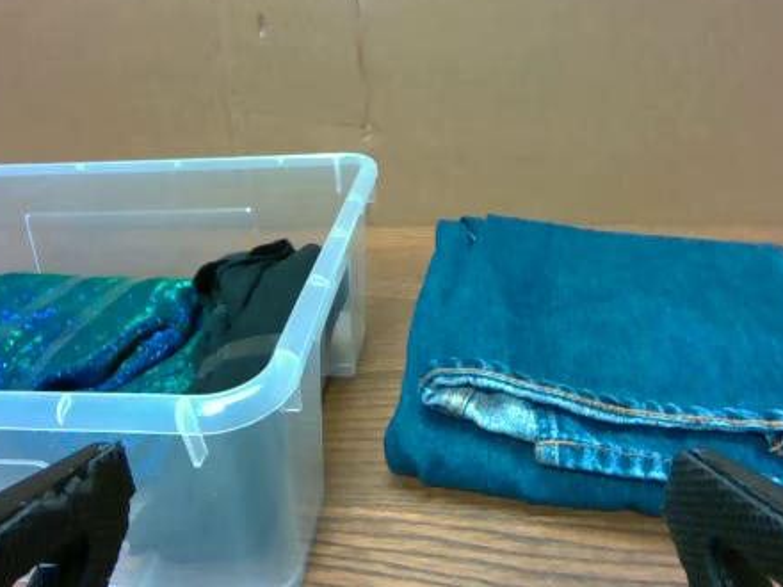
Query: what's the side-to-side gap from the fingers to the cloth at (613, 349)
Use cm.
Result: right: 12.6 centimeters
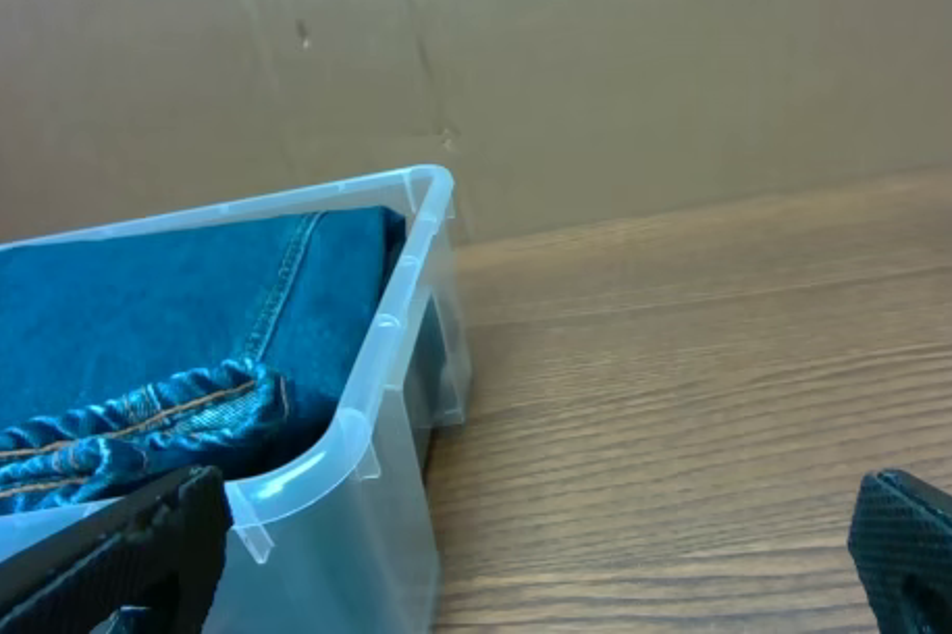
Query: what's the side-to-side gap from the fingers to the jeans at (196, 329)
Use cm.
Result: left: 16.3 centimeters
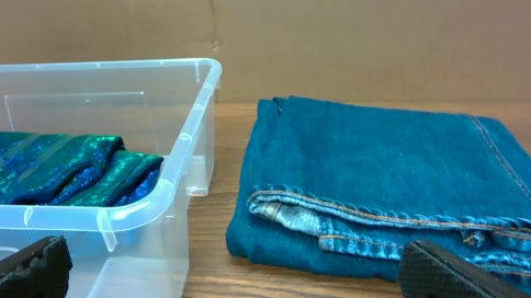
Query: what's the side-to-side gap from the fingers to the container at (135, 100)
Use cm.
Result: left: 12.5 centimeters
